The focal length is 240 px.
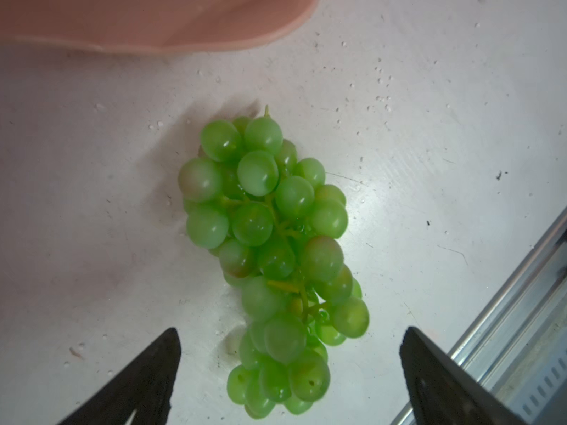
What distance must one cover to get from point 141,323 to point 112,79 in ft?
0.42

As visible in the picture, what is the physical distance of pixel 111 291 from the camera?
140mm

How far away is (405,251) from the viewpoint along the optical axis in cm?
17.9

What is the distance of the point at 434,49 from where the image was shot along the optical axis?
0.16 m

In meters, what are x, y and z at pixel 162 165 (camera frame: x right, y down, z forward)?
(-0.069, -0.025, 0.137)

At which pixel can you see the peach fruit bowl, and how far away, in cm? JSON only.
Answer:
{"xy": [131, 26], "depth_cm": 8.9}

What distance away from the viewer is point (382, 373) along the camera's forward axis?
189 millimetres

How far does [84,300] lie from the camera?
13.7cm

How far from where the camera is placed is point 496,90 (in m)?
0.18

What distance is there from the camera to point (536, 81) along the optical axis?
0.606 feet

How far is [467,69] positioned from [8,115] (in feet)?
0.92

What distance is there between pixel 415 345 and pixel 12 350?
0.663ft

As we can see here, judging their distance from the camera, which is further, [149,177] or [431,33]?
[431,33]

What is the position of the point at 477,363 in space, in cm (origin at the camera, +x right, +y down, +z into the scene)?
(17.3, 12.5, 21.0)

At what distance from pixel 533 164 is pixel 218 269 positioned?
10.40 inches

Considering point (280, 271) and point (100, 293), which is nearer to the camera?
point (280, 271)

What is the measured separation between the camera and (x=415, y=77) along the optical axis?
6.39 inches
